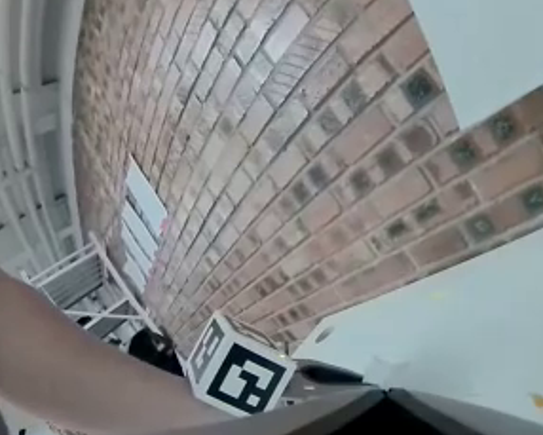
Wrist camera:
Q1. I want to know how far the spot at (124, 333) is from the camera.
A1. Approximately 241.0 centimetres.

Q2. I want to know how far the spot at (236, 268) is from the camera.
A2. Approximately 97.6 centimetres.

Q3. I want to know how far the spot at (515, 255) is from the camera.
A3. Approximately 30.4 centimetres.

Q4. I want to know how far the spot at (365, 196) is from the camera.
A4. Approximately 52.2 centimetres.

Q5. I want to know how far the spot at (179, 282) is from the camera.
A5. Approximately 142.1 centimetres.

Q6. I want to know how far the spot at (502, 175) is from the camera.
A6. Approximately 32.8 centimetres.

